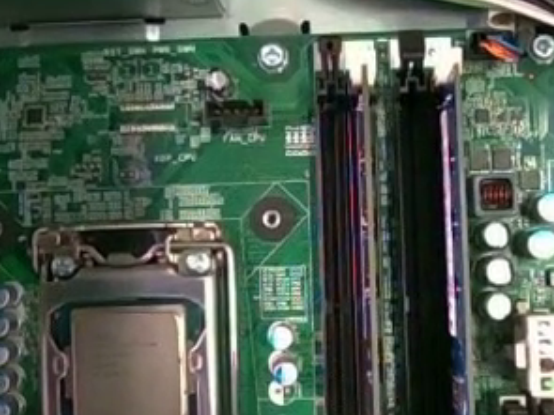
How far is the processor at (x=130, y=361) away from the green motherboard at (x=126, y=124), in meters?
Answer:
Around 0.063 m.
Point (x=228, y=273) is how far from point (x=303, y=278), in meters?
Answer:
Around 0.020 m.
Distance of the processor at (x=130, y=361) from the lens, in meters?
Answer:
Around 0.194 m.
Guess how far the green motherboard at (x=126, y=124) is from the lens. (in meters)
Answer:
Around 0.205 m.
